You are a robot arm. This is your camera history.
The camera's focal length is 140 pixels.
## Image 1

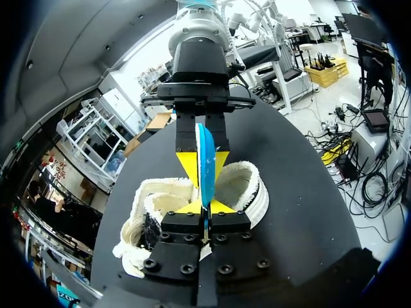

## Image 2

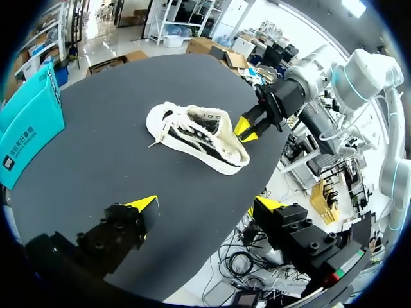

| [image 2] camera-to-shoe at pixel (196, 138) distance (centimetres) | 26.8 |
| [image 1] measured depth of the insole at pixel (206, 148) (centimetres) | 9.8 |
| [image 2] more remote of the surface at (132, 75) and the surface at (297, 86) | surface at (132, 75) |
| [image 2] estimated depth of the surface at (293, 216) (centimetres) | 6.8 |
